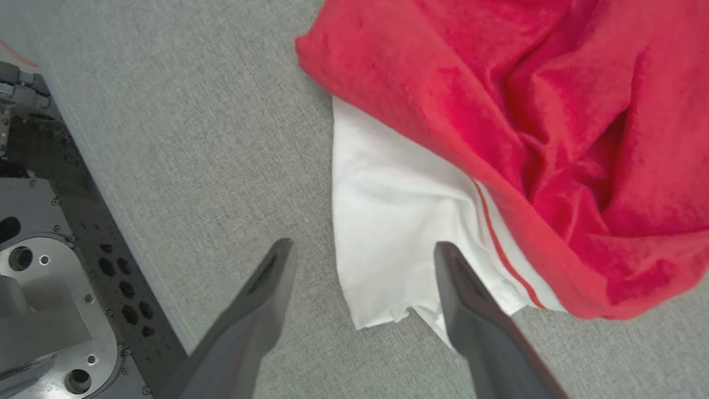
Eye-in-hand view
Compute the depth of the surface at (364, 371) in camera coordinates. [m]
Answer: 0.168 metres
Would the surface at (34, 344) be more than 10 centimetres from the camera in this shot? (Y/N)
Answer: Y
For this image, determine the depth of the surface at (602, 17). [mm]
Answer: 132 millimetres
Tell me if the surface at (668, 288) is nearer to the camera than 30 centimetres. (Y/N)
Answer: Y
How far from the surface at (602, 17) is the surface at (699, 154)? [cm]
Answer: 6.9 centimetres
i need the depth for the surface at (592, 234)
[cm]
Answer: 14.6 centimetres
